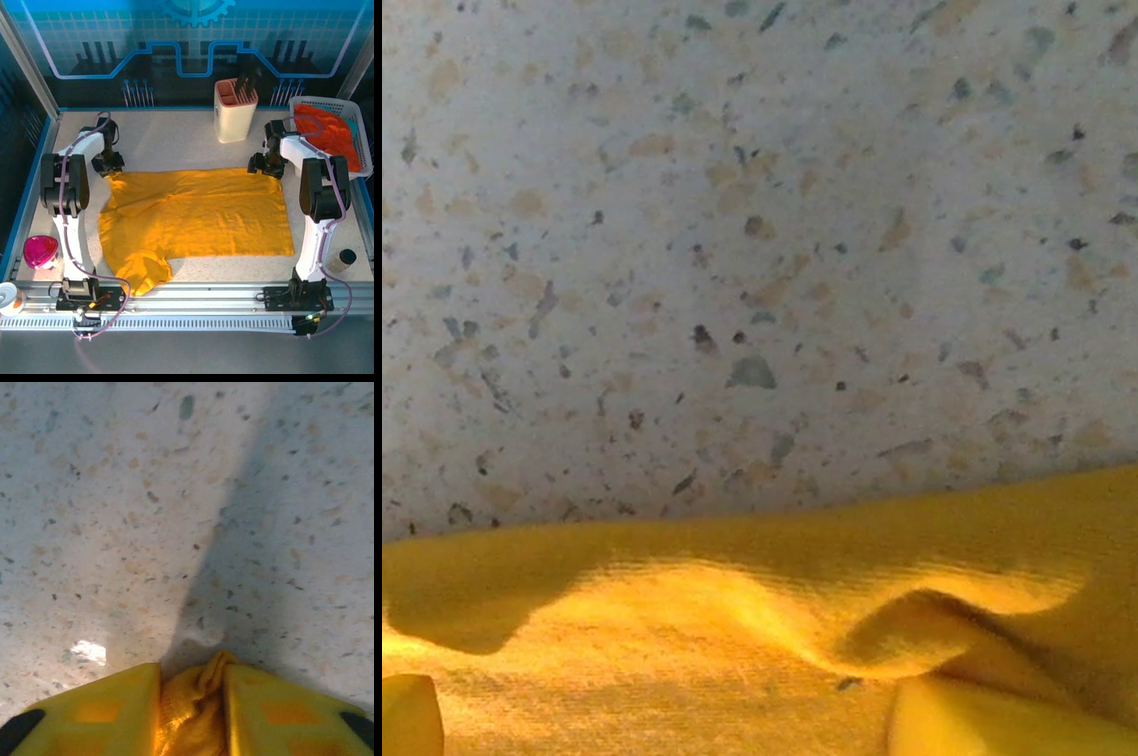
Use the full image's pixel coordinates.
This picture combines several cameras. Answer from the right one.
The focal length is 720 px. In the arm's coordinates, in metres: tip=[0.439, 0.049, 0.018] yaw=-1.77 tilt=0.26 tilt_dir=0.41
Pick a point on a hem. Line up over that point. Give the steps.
Hem: pixel (654, 545)
Spot straight below the gripper: (671, 696)
Error right in the picture ≈ -0.001 m
Error up in the picture ≈ 0.024 m
Picture right, in the arm's axes = (cos(yaw), sin(yaw)) = (cos(-1.77), sin(-1.77)) = (-0.198, -0.980)
Picture up, in the arm's axes = (-sin(yaw), cos(yaw)) = (0.980, -0.198)
Move = error right × picture right + error up × picture up = -0.001 × (-0.198, -0.980) + 0.024 × (0.980, -0.198) = (0.024, -0.004) m
Target = tip + move = (0.439, 0.049) + (0.024, -0.004) = (0.463, 0.045) m
Length of the move = √(0.024² + (-0.004)²) = 0.024 m
Lined up already (within 0.02 m)? 0.024 ≥ 0.02, so no
